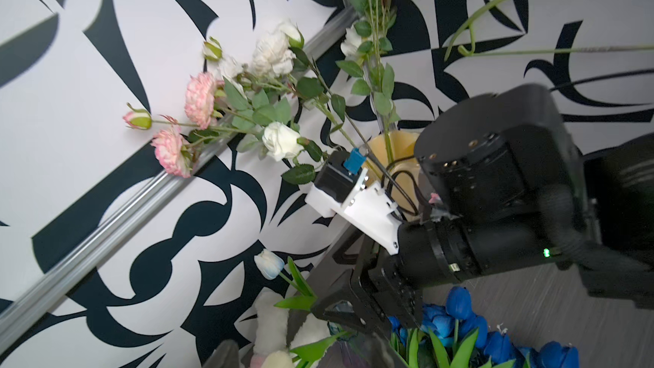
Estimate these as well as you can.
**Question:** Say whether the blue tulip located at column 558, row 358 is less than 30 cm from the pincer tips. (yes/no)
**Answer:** no

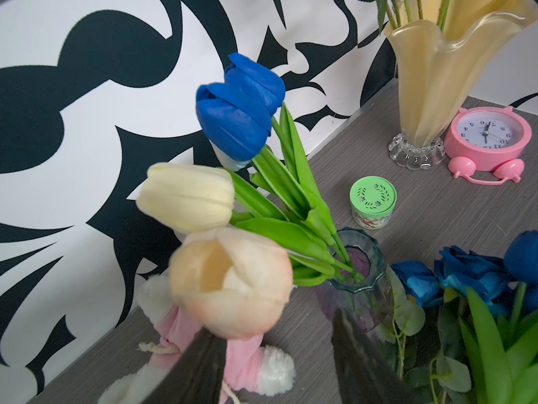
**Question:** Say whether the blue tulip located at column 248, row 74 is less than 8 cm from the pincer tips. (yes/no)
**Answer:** no

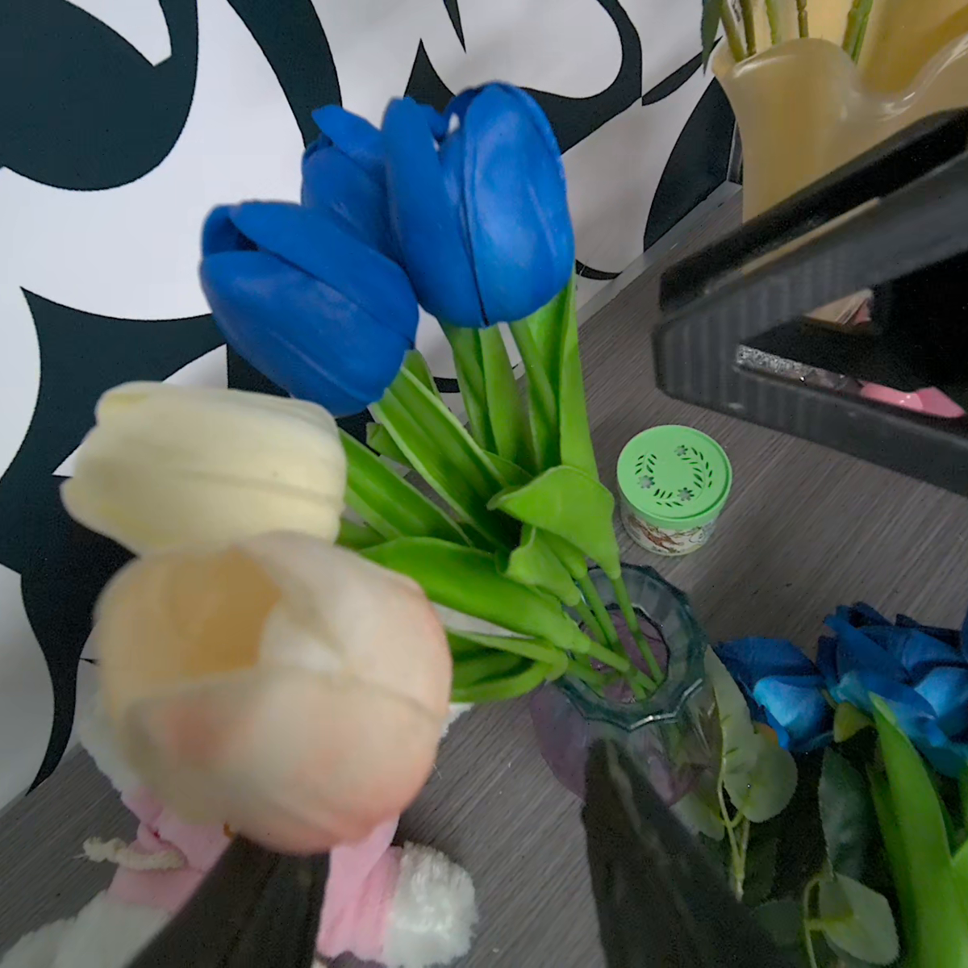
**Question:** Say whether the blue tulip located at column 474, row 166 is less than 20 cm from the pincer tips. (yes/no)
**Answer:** yes

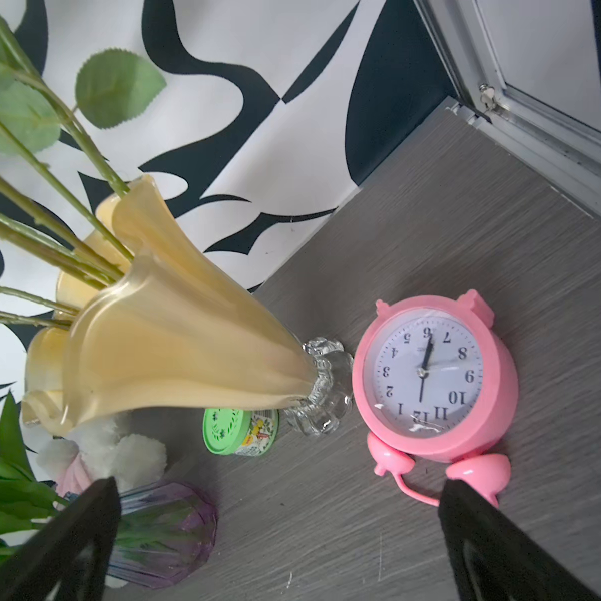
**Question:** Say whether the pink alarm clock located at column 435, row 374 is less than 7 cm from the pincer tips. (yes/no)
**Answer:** no

